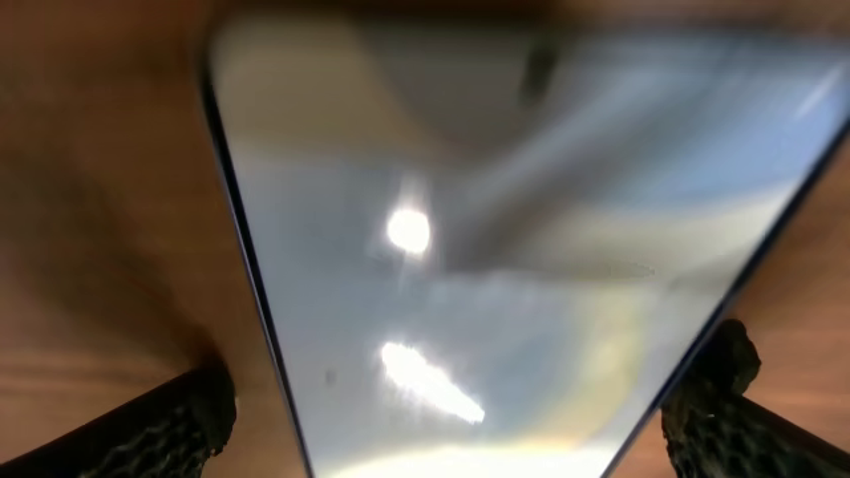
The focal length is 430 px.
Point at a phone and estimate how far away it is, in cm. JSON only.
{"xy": [518, 190], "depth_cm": 6.7}
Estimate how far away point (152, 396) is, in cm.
7.4
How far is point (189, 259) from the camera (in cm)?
7.6
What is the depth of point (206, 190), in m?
0.068
